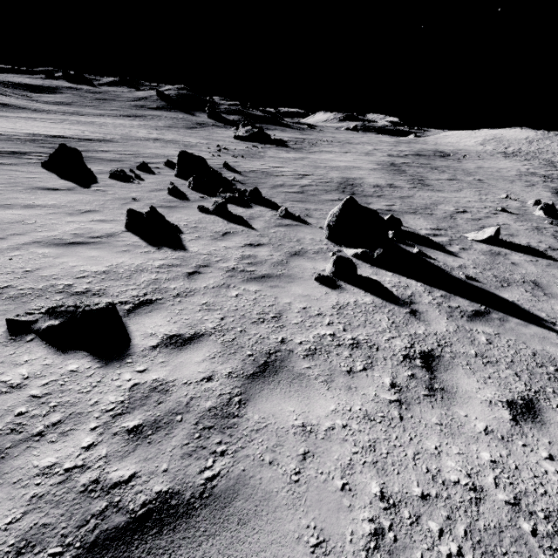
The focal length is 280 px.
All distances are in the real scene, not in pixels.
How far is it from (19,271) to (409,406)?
236 inches

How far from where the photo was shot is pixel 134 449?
7.22ft

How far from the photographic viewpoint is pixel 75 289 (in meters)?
4.27

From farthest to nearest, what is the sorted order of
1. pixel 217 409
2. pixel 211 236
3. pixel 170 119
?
pixel 170 119 → pixel 211 236 → pixel 217 409

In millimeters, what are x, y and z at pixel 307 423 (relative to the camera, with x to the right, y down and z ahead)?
(268, 1363, 2635)

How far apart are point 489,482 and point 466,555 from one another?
73 cm

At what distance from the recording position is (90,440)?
222 centimetres

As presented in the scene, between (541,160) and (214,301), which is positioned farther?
(541,160)

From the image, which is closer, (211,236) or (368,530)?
(368,530)

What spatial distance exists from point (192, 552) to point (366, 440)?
159cm

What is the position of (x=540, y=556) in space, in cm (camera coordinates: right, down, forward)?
(181, 192, 193)

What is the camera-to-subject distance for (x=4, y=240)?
18.4ft

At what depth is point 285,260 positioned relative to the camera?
21.6ft

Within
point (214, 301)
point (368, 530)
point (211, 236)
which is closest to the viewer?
point (368, 530)

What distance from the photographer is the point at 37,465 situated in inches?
79.1

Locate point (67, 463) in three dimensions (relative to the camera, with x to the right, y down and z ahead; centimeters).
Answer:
(-155, 135, 204)

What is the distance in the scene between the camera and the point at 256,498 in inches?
78.9

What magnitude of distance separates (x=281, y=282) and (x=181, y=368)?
2753 mm

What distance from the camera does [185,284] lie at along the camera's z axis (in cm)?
485

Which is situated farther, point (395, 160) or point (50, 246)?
point (395, 160)

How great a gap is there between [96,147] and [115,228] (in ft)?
59.7

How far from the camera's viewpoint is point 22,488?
1.87m

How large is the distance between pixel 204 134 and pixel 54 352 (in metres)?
48.6
